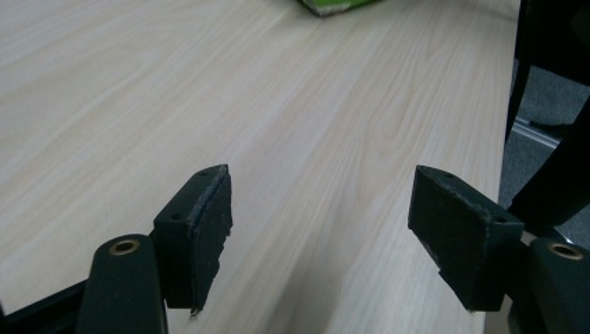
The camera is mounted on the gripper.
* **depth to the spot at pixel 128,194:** 0.14 m
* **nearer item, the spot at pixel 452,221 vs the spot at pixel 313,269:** the spot at pixel 452,221
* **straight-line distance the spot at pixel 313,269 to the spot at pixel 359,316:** 0.03 m
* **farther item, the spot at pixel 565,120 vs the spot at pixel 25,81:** the spot at pixel 565,120
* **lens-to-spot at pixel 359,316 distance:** 0.13 m
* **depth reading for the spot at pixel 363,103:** 0.20 m
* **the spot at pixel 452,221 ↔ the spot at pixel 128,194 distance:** 0.14 m
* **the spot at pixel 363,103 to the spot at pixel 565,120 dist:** 1.42 m
